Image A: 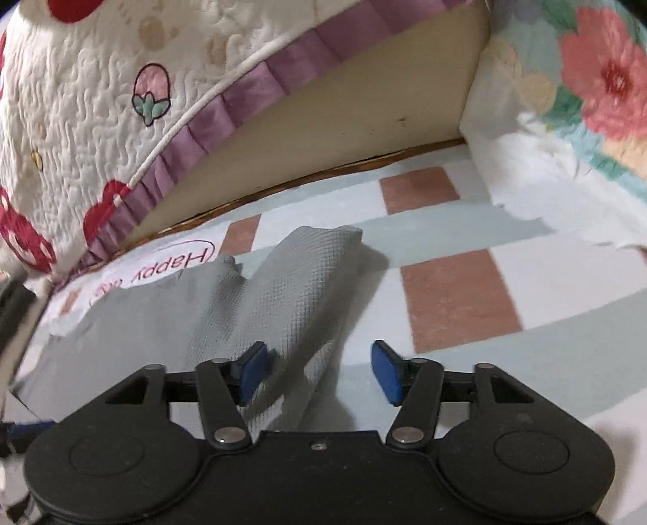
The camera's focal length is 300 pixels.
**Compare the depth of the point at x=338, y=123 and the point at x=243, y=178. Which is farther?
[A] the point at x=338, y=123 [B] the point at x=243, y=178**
[B] the point at x=243, y=178

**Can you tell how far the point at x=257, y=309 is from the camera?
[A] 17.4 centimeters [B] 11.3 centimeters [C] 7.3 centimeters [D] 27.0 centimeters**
[A] 17.4 centimeters

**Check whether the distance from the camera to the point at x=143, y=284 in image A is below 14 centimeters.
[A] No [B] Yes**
[A] No

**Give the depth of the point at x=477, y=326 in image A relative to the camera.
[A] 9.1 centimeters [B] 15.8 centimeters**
[B] 15.8 centimeters

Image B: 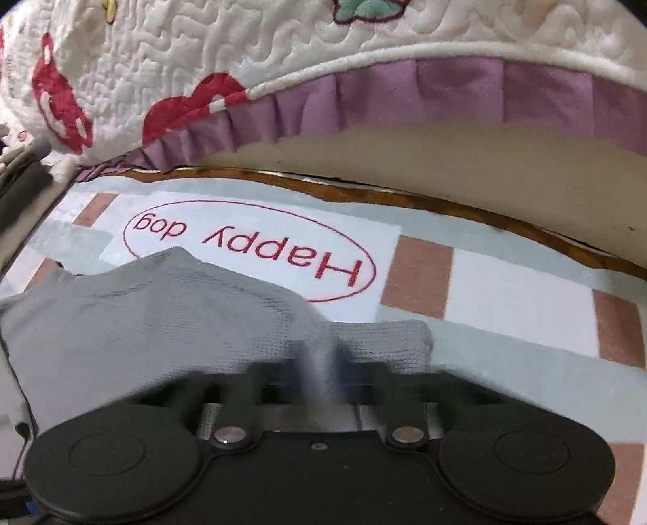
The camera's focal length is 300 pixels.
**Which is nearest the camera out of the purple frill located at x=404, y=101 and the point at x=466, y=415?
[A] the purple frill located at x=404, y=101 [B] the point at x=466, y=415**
[B] the point at x=466, y=415

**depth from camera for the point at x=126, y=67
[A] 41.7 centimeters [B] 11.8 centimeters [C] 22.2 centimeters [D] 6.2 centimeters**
[C] 22.2 centimeters

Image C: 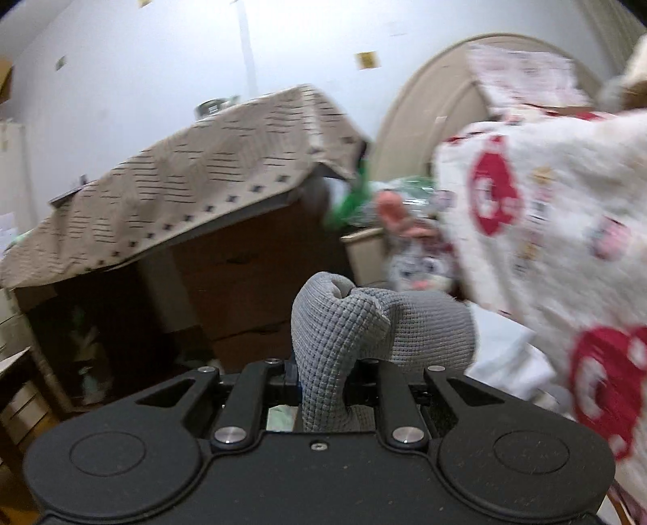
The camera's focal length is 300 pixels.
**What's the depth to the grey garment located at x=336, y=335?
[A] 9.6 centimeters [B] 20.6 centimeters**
[A] 9.6 centimeters

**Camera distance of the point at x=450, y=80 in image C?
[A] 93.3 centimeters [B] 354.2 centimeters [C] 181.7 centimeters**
[A] 93.3 centimeters

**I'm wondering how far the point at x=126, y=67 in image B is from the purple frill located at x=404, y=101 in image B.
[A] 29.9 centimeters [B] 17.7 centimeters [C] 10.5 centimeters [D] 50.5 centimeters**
[A] 29.9 centimeters

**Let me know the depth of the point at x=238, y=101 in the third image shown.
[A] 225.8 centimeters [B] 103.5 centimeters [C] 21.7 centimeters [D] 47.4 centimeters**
[B] 103.5 centimeters

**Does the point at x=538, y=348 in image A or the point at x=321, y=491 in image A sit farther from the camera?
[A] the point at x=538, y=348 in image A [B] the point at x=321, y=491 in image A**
[A] the point at x=538, y=348 in image A

